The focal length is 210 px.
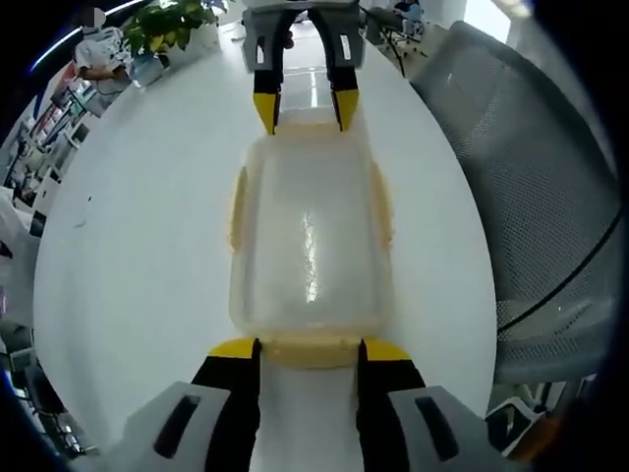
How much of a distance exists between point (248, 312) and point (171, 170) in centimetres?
19.2

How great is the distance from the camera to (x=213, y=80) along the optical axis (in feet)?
0.923

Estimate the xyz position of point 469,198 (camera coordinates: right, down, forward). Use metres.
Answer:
(0.160, -0.046, 0.161)

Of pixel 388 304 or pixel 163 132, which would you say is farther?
pixel 163 132

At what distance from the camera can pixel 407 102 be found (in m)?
0.213

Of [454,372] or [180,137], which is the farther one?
[180,137]

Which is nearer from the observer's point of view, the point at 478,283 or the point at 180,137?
the point at 478,283

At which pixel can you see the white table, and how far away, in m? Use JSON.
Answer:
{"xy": [147, 266], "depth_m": 0.158}

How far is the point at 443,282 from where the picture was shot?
0.451ft

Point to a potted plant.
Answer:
[172,24]

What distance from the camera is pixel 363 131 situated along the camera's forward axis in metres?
0.192

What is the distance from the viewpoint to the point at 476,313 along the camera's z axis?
0.126 meters

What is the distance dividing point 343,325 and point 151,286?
0.573 ft

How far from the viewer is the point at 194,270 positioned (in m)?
0.154

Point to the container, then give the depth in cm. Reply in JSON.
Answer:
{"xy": [311, 241], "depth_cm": 15.4}

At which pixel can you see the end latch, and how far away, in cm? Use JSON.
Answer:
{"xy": [311, 349], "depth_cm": 11.7}

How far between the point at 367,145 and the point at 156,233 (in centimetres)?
23.1

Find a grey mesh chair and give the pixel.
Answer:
(532, 206)

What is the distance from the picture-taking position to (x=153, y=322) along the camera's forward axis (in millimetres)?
140

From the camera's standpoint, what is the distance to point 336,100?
14.6 cm

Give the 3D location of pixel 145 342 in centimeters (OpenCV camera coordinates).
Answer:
(-15.7, 9.4, 13.3)

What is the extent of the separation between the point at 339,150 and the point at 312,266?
0.113 m
